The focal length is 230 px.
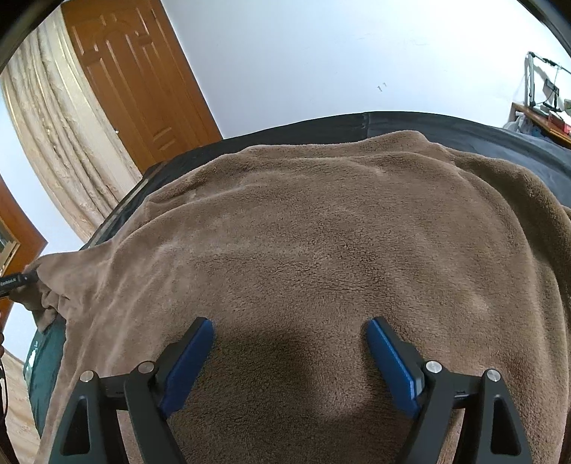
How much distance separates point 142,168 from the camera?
1.139 meters

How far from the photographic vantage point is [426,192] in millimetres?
149

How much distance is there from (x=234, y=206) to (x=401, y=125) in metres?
0.255

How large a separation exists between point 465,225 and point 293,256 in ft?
0.393

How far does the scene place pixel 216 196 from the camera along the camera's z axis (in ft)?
0.711

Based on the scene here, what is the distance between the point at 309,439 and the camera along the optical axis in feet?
0.230

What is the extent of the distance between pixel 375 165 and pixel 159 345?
0.717 ft

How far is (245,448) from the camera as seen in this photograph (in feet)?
0.235

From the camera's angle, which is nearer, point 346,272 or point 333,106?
point 346,272

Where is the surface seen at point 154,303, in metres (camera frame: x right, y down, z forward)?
(-0.102, 0.053, 0.152)

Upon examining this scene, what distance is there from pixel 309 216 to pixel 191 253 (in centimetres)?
9.8

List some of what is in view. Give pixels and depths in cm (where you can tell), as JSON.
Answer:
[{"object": "panelled wooden door", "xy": [136, 75]}, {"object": "bed", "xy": [510, 142]}, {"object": "cluttered shelf", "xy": [544, 122]}, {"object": "brown fleece garment", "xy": [323, 236], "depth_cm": 14.6}]

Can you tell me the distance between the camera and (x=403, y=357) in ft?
0.228

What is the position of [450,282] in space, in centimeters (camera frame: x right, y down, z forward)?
(9.1, 2.5, 10.1)

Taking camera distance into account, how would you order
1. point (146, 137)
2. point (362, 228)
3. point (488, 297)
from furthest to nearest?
point (146, 137) > point (362, 228) > point (488, 297)

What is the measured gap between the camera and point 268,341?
11.0 cm

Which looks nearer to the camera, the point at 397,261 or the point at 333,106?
the point at 397,261

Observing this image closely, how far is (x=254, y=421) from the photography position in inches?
3.21
